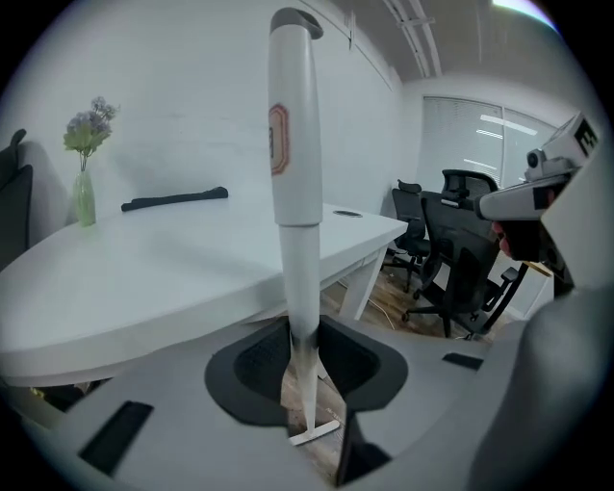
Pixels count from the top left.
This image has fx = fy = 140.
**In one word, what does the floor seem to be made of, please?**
Wood

**Which is further into the scene, point (303, 306) or the spot located at (295, 172)?**
point (303, 306)

**how far is point (386, 323) from the spot located at (295, 172) in real life
A rough figure will do.**
122 centimeters

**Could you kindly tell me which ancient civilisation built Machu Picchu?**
Machu Picchu was built by the Inca.

**Relative to the camera, is point (410, 162) farther off than point (386, 323)? Write 1 for yes and 0 for no.**
1

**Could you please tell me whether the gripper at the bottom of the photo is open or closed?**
It looks closed around a slim white object.

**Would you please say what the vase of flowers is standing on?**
On the white table

